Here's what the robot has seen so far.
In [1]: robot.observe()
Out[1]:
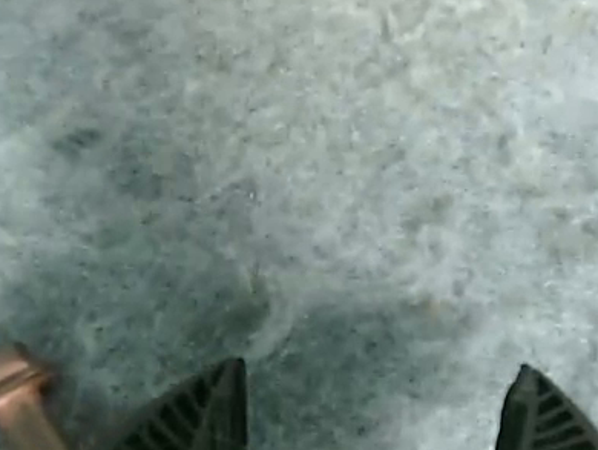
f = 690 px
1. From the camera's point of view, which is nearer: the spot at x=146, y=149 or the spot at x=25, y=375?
The spot at x=25, y=375.
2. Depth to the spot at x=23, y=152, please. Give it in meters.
0.16 metres.
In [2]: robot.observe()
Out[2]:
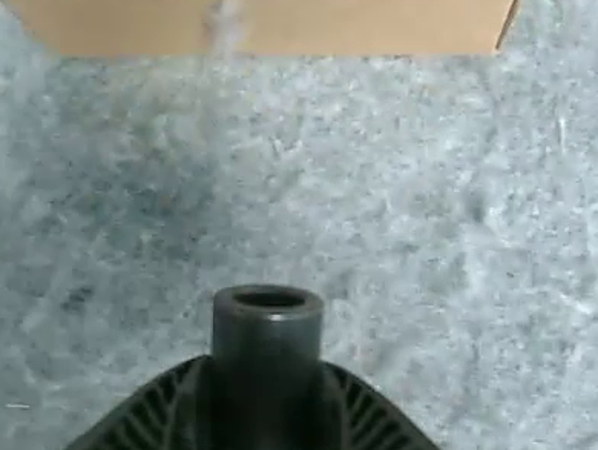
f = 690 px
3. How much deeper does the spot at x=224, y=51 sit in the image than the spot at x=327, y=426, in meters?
0.12 metres.
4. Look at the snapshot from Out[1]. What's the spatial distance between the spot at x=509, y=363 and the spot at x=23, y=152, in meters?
0.12 metres.
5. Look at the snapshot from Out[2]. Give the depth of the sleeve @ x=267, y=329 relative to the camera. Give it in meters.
0.12 metres.
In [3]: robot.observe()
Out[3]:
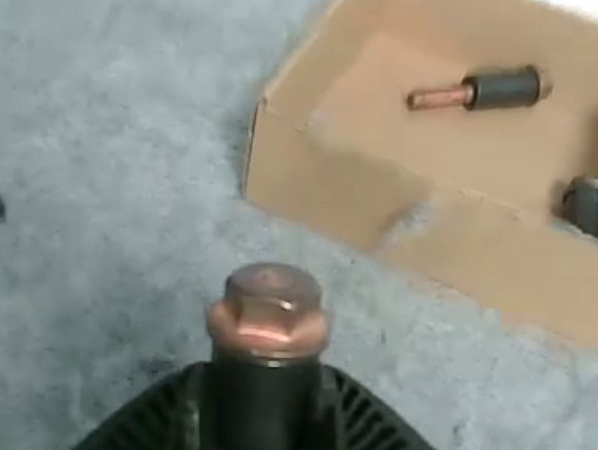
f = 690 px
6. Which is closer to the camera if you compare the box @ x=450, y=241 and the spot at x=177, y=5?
The box @ x=450, y=241.
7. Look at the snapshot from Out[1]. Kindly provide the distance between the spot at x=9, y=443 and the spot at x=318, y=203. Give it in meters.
0.08 metres.
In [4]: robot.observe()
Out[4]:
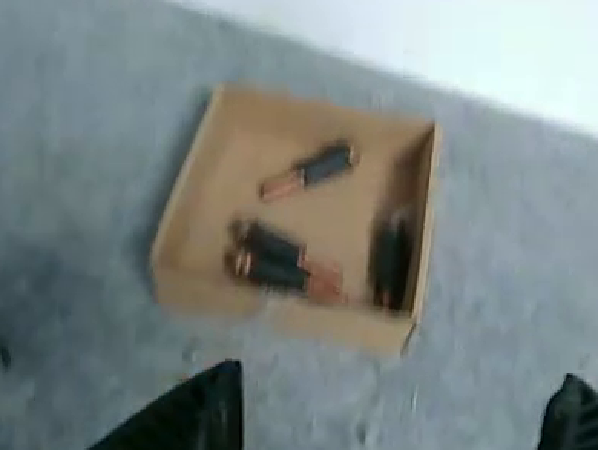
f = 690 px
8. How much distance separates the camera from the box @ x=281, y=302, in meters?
0.38 metres.
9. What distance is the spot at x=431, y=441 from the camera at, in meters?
0.38 metres.
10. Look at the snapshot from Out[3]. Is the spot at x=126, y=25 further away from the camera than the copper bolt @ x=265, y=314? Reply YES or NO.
YES.
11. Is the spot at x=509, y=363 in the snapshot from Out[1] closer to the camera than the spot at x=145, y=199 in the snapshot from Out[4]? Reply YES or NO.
YES.
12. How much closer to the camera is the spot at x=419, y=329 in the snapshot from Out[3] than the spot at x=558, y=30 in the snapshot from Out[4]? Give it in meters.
0.22 metres.
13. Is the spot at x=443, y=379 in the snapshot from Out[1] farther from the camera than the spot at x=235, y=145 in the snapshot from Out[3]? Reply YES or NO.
NO.
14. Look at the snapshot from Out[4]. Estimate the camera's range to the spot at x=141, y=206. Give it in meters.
0.45 metres.
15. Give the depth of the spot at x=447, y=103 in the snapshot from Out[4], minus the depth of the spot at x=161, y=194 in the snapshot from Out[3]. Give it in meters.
0.25 metres.
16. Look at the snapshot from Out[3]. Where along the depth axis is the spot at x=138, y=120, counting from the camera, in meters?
0.30 metres.
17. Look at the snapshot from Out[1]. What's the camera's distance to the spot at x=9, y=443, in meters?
0.13 metres.
